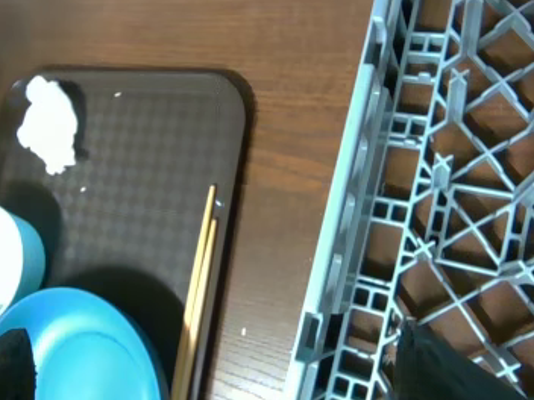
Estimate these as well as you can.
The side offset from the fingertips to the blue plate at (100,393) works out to one hundred ten millimetres to the left.
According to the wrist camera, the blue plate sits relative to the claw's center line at two hundred eighty-five millimetres down.
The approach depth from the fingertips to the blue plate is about two hundred fifty-seven millimetres.
